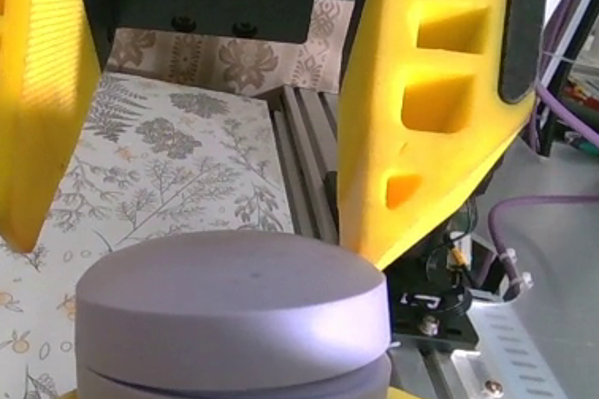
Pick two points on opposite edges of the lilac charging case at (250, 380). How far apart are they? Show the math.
True span ≈ 3.6 cm
Opposite edges: (78, 380), (389, 380)
Span in the image = 389 - 78 = 311 px
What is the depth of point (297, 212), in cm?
49.4
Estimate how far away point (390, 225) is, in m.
0.095
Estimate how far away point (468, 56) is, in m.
0.097
